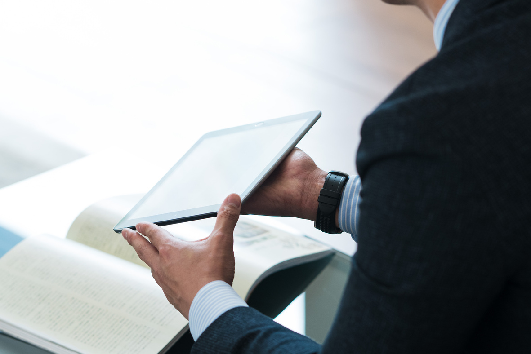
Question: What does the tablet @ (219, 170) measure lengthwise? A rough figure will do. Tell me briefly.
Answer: Roughly 0.26 m.

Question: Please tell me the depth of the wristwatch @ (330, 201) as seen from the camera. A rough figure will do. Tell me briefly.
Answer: That's 0.78 m.

